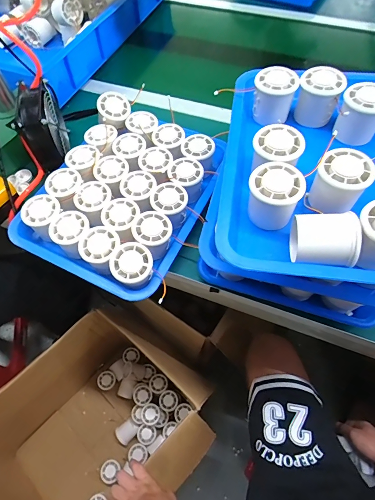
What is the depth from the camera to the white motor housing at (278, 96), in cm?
42.8
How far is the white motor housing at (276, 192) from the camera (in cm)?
34.3
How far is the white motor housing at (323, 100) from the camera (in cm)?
43.0
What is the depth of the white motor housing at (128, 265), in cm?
43.2
